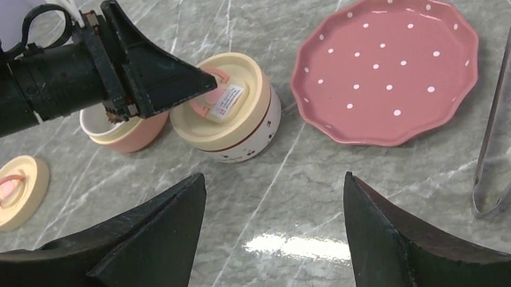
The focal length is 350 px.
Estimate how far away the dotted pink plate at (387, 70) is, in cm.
35.2
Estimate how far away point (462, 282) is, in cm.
4.8
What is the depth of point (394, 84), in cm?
36.7
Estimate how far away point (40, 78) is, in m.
0.27
